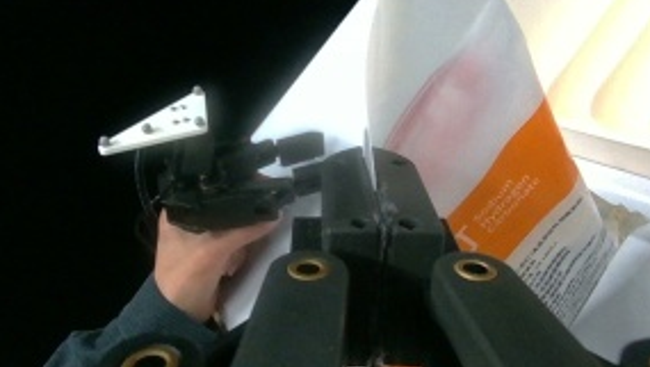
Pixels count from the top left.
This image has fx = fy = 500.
The image puts pixel column 425, row 158 at a depth of fourteen centimetres.
Comparing how far pixel column 80, row 235 and pixel column 240, row 208 are from the camera, the nearer is pixel column 240, row 208.
The straight-line distance between pixel column 46, row 133 and pixel column 484, row 80 is one hundred eleven centimetres.
The estimated depth of pixel column 46, row 133 from the camera is one hundred four centimetres.
Taking pixel column 484, row 80 as the reference, pixel column 112, row 224 is farther away by one hundred five centimetres.
The range from the camera to pixel column 42, row 21 is ninety-six centimetres.
As the crow flies, pixel column 42, row 21 to pixel column 240, row 208 is eighty-five centimetres.
